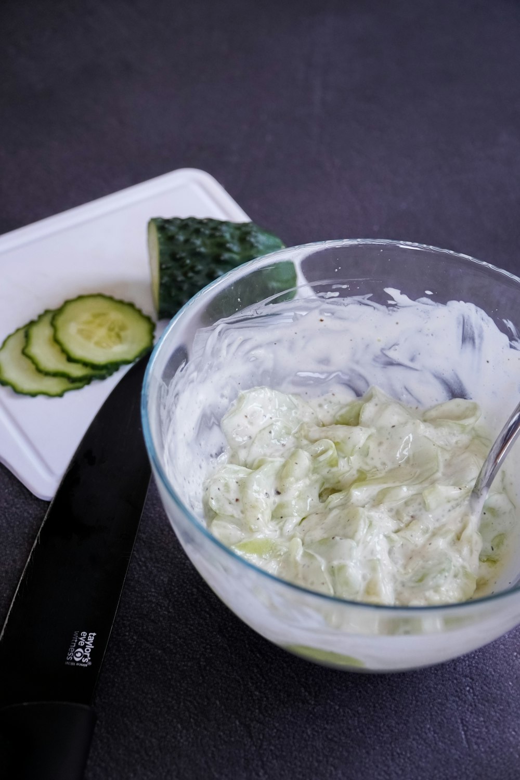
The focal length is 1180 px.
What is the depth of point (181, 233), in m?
0.55
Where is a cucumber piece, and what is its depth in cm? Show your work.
Position in the image: (198, 256)
Edges: (151, 274), (265, 231)
Apparent span = √((265 - 151)² + (274 - 231)²) = 122 px
Real span ≈ 5.6 cm
Distance from the camera = focal length × real span / apparent span = 1180 × 5.6 / 122 = 54.2 cm
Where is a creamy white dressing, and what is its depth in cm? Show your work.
Position in the image: (356, 495)
Edges: (221, 465), (506, 528)
Apparent span = √((506 - 221)² + (528 - 465)²) = 292 px
Real span ≈ 11.0 cm
Distance from the camera = focal length × real span / apparent span = 1180 × 11.0 / 292 = 44.5 cm
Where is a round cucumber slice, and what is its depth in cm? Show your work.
Position in the image: (102, 330)
Edges: (51, 324), (153, 338)
Apparent span = √((153 - 51)² + (338 - 324)²) = 103 px
Real span ≈ 4.7 cm
Distance from the camera = focal length × real span / apparent span = 1180 × 4.7 / 103 = 53.8 cm
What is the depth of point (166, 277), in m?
0.54
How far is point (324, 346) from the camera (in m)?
0.49
